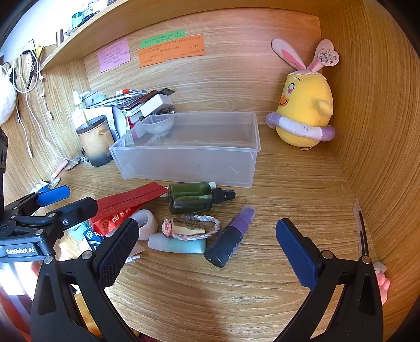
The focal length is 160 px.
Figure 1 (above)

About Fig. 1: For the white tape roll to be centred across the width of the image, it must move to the right.
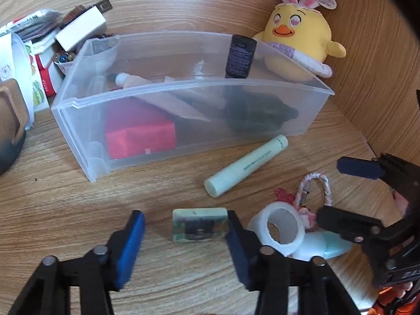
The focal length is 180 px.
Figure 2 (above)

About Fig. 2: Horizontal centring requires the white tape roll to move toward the left.
